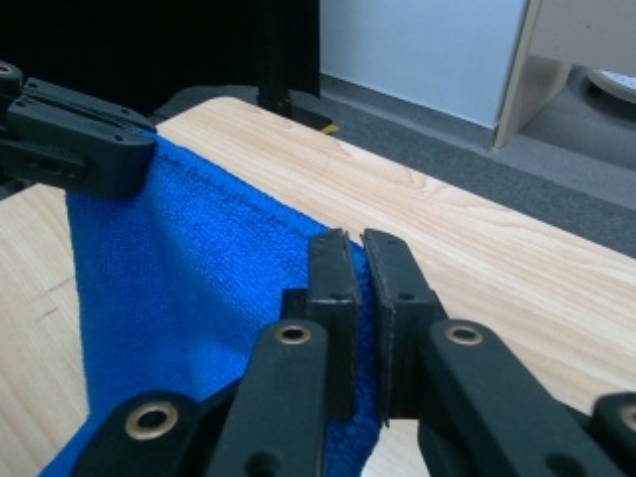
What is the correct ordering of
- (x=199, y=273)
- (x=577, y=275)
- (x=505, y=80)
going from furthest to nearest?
(x=505, y=80) → (x=577, y=275) → (x=199, y=273)

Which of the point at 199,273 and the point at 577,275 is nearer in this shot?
the point at 199,273

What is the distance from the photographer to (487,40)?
4.181 feet

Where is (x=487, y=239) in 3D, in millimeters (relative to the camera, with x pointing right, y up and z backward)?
(131, -1, -332)

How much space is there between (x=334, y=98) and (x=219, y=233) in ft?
5.65

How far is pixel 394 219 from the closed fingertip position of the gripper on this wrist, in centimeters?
25.1

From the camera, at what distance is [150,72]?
116.1cm

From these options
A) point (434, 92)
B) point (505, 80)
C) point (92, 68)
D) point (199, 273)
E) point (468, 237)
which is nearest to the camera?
point (199, 273)

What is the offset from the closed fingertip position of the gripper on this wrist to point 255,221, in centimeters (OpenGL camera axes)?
(-2.6, 1.1, -0.9)

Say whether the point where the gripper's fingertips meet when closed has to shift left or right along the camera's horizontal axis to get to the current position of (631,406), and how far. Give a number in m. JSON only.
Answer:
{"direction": "right", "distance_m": 0.030}

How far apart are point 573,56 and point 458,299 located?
3.942 ft

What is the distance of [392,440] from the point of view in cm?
22.9

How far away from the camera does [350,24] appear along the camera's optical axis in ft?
5.18

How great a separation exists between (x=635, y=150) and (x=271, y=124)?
1.41 metres

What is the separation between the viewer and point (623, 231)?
1.13 metres

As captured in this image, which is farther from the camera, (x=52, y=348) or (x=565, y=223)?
(x=565, y=223)

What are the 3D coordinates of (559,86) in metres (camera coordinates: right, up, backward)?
(0.929, 0.585, -1.652)

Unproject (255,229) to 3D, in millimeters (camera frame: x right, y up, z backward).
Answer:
(-18, 2, -121)

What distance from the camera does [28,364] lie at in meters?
0.27

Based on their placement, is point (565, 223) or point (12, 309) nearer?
point (12, 309)

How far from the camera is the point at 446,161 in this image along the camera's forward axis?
1.40m

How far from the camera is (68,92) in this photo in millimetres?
141

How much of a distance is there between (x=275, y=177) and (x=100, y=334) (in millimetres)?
262

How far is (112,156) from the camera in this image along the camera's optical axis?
5.19 inches

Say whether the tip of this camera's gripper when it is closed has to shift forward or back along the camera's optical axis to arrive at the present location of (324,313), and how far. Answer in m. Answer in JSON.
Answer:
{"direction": "back", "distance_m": 0.044}

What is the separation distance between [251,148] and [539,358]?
0.32 metres

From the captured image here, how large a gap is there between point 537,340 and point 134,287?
23.6cm
